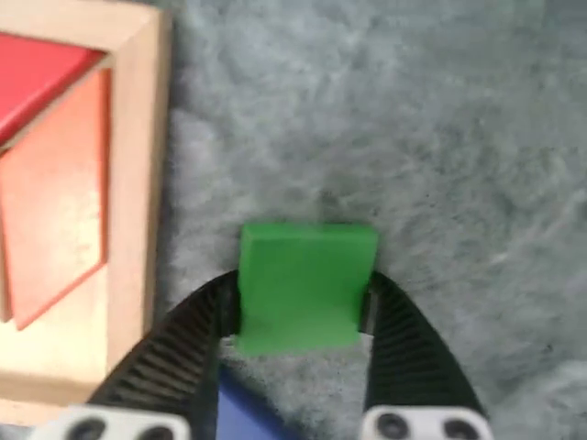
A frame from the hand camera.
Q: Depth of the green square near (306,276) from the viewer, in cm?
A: about 10.6cm
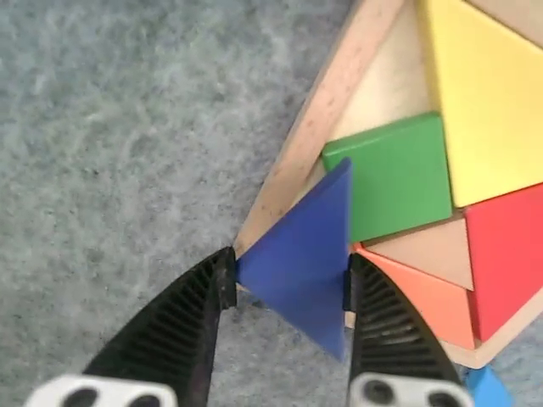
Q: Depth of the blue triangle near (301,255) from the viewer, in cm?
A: about 11.3cm
